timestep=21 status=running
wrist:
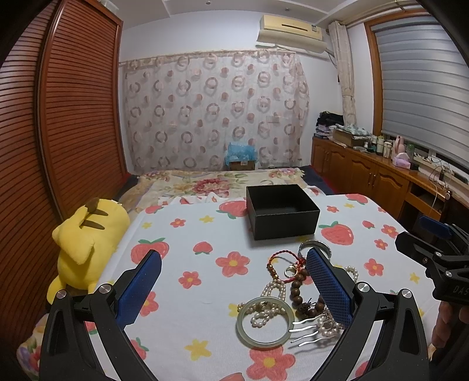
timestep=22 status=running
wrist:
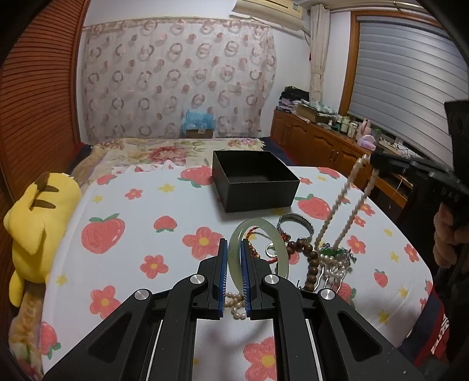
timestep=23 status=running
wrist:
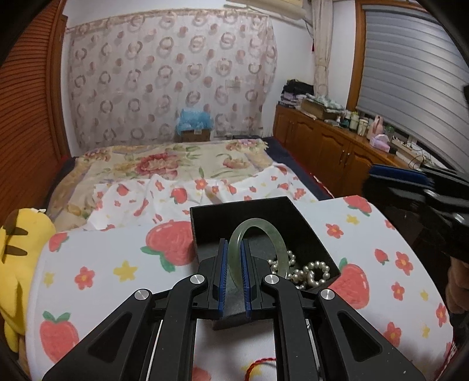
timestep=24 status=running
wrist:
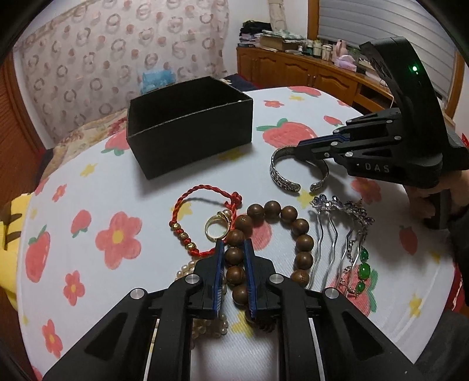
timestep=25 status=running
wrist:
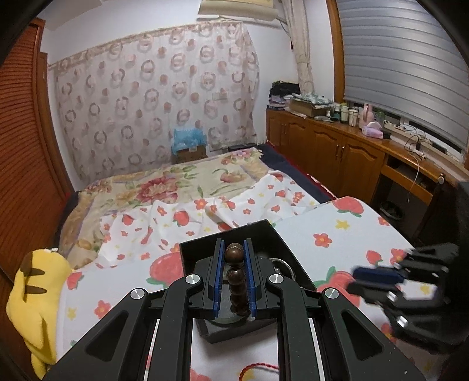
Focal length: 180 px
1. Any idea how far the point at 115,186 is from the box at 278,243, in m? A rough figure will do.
1.2m
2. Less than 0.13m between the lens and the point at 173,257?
no
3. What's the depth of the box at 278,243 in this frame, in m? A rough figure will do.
0.2m
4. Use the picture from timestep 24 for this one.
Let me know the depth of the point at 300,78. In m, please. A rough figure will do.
1.2m
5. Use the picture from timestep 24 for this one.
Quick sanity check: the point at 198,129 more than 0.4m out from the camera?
no
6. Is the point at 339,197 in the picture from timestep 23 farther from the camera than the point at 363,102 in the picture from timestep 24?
yes
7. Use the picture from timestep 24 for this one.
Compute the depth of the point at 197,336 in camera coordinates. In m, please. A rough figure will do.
0.1m
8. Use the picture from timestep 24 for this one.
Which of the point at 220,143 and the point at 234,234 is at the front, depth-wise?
the point at 234,234
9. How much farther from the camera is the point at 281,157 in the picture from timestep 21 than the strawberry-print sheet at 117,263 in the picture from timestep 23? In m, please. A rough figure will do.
2.0m
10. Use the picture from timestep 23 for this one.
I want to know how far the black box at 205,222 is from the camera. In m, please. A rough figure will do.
0.2m
